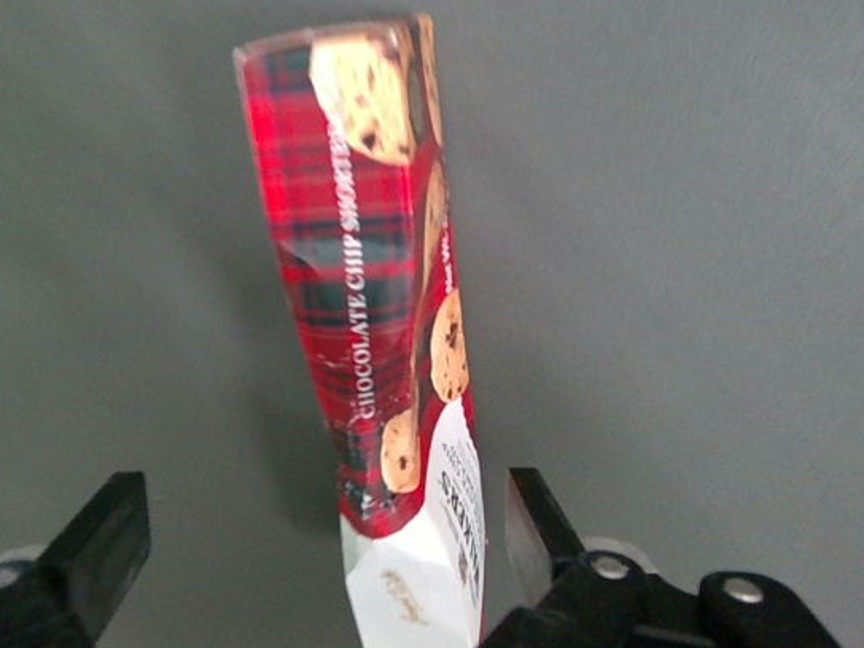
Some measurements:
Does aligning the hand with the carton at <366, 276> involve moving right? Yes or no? Yes
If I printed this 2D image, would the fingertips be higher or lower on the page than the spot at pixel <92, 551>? Higher
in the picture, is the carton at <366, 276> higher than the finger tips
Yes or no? Yes
